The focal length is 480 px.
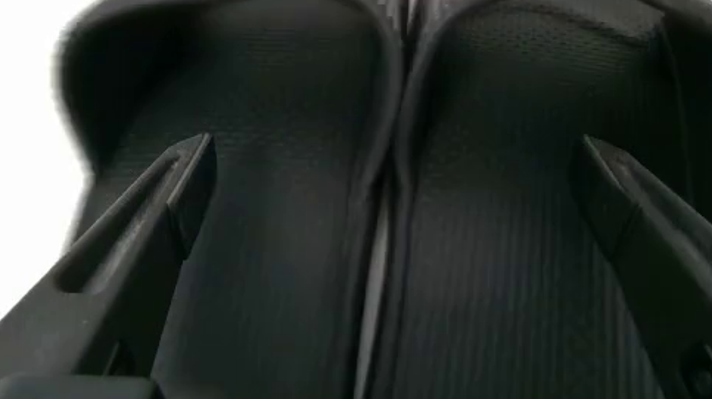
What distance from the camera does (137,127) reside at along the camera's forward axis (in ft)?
0.498

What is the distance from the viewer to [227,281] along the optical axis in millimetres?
130

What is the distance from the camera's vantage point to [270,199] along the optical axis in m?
0.141

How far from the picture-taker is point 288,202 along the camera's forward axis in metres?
0.140

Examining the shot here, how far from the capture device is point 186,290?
0.130 m

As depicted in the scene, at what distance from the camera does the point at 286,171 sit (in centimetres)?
14.4

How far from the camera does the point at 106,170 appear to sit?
14.8 centimetres

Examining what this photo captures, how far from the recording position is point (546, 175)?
138 millimetres

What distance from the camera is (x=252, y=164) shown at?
145 millimetres
